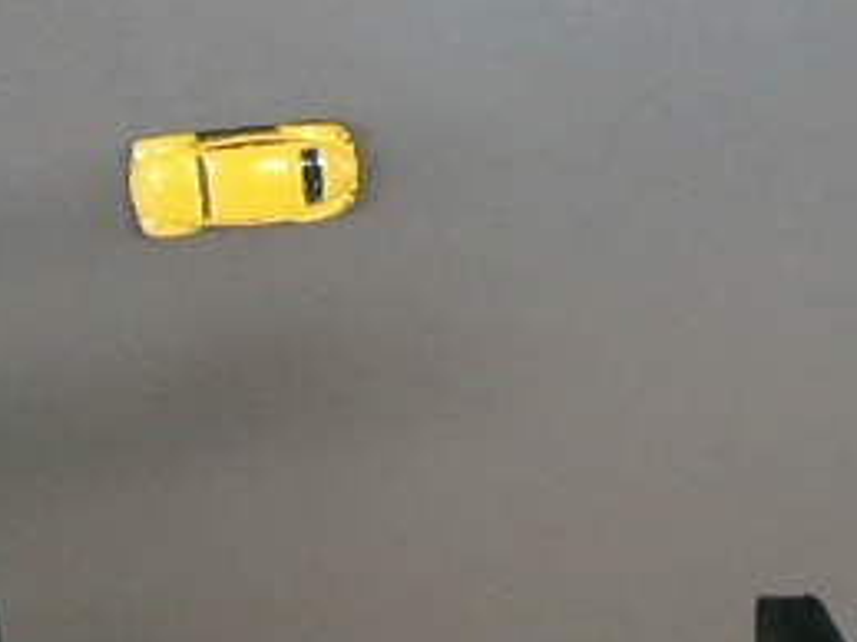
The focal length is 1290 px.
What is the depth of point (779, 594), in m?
0.645
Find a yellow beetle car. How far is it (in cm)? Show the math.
Position in the image: (286, 173)
Edge pixels: (129, 190), (356, 166)
Apparent size = √((356 - 129)² + (190 - 166)²) = 228 px
True size ≈ 10.2 cm
Depth = focal length × true size / apparent size = 1290 × 10.2 / 228 = 57.7 cm
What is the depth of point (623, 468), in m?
0.635
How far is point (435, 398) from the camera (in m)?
0.627
